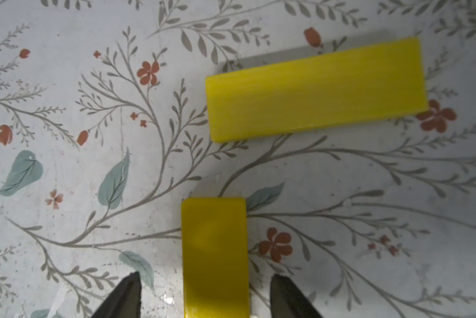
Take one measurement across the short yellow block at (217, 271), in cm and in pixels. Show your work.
Real span ≈ 3.0 cm
Opposite edges: (182, 273), (248, 271)
Apparent span = sqrt((248 - 182)^2 + (273 - 271)^2) = 66 px
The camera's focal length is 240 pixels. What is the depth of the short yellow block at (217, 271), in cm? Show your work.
Distance = focal length * real span / apparent span = 240 * 3.0 / 66 = 10.9 cm
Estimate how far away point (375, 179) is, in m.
0.109
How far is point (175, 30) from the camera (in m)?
0.126
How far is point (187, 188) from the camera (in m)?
0.124
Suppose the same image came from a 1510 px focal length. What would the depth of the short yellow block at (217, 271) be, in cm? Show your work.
Distance = focal length * real span / apparent span = 1510 * 3.0 / 66 = 68.6 cm
